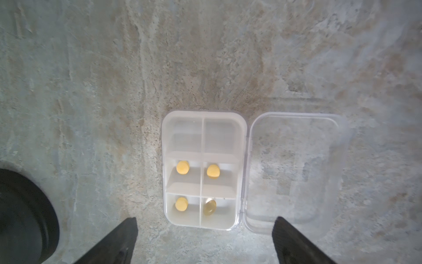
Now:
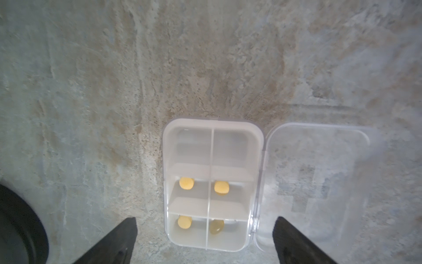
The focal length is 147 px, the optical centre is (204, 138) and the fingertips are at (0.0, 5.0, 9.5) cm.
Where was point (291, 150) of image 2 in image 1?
[273, 137]
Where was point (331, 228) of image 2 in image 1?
[314, 210]
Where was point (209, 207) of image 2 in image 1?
[202, 188]
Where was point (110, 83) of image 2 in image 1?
[118, 83]
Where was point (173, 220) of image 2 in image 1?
[171, 203]
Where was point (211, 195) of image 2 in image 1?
[204, 179]
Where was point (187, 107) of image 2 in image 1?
[183, 102]
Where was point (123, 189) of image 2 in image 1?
[127, 176]
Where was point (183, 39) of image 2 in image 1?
[178, 45]
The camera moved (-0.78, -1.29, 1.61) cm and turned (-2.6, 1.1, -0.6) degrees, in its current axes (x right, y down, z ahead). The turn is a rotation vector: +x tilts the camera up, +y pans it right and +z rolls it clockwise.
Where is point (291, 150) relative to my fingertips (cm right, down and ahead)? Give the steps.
In image 1: (273, 137)
Lens distortion: small
Without the rotation = (273, 137) rotated by (2.6, -1.1, 0.6) degrees = (270, 131)
Parallax in x = 270 - 291 = -21 px
Pixels from centre = 270 - 204 = 66 px
Depth = (focal length × move right - pixels from centre × move ahead) / parallax = (147 × (-0.78) - 66 × 1.61) / (-21) = (-114.66 - 106.26) / (-21) = -220.92 / (-21) = 10.5 cm
Right of the camera = (x - centre x) × depth / focal length = (291 - 204) × 10.5 / 147 = 6.2 cm
Down from the camera = (y - centre y) × depth / focal length = (150 - 138) × 10.5 / 147 = 0.9 cm
From the fingertips = (right, down, depth) - fingertips = (6.2, 0.9, 10.5) - (0.0, 5.0, 9.5) = (6.2, -4.1, 1.0) cm
Would closing now pinch that exact spot? no
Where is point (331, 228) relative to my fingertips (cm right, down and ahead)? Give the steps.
In image 1: (314, 210)
Lens distortion: small
Without the rotation = (314, 210) rotated by (2.6, -1.1, 0.6) degrees = (307, 202)
Parallax in y = 202 - 228 = -26 px
Pixels from centre = 202 - 138 = 64 px
Depth = (focal length × move down - pixels from centre × move ahead) / parallax = (147 × (-1.29) - 64 × 1.61) / (-26) = (-189.63 - 103.04) / (-26) = -292.67 / (-26) = 11.3 cm
Right of the camera ≈ 9.8 cm
Down from the camera ≈ 6.5 cm
From the fingertips = (right, down, depth) - fingertips = (9.8, 6.5, 11.3) - (0.0, 5.0, 9.5) = (9.8, 1.5, 1.8) cm
Would closing now pinch that exact spot? no
